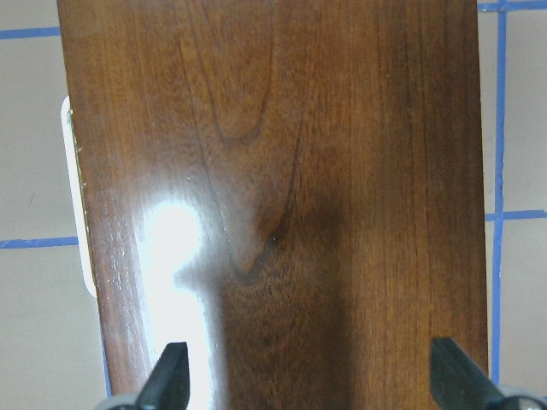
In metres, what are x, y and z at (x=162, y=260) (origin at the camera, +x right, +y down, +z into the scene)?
(-0.077, 0.038, 0.266)

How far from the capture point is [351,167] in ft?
0.86

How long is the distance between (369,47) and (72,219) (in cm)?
39.5

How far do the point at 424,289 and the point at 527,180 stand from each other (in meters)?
0.29

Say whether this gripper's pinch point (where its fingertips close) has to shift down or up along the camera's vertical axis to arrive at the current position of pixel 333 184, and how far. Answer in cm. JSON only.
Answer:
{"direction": "up", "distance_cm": 7.2}

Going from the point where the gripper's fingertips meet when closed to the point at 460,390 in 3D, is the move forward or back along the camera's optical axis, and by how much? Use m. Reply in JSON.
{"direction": "back", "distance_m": 0.039}

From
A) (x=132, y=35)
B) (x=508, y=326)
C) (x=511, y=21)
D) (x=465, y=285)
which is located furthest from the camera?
(x=508, y=326)

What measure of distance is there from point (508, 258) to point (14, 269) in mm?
602

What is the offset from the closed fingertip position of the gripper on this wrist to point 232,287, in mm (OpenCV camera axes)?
(-43, -1, 111)

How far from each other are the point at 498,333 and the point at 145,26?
50.9 centimetres

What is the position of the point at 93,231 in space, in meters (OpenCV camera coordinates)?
(-0.121, 0.018, 0.261)

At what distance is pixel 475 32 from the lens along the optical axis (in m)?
0.26

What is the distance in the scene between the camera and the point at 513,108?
457 millimetres

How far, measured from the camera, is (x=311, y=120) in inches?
10.22

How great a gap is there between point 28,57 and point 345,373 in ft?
1.56

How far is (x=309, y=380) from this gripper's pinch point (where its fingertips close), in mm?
138

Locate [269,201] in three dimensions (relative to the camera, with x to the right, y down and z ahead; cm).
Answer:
(-0.5, -0.2, 26.5)

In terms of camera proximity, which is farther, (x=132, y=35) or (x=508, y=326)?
(x=508, y=326)

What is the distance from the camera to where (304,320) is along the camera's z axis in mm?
275

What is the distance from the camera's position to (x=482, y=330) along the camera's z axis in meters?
0.27

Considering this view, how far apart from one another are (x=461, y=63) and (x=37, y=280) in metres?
0.51

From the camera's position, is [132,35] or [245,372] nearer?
[132,35]

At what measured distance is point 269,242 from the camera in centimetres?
26.8

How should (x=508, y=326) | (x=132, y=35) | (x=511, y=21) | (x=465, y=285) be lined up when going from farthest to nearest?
(x=508, y=326), (x=511, y=21), (x=465, y=285), (x=132, y=35)

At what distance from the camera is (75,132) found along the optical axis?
0.25 metres

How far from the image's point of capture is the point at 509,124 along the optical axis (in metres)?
0.46
